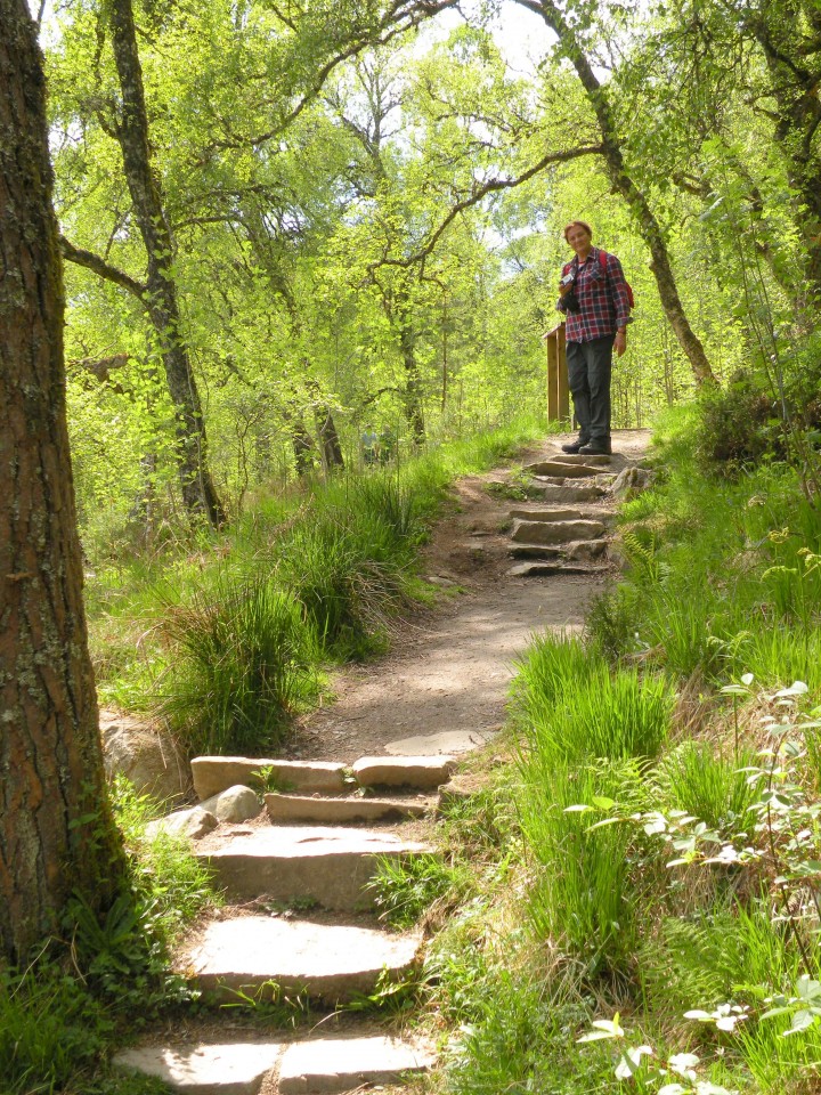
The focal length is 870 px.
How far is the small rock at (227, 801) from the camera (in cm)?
377.7
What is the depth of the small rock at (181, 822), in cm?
361.1
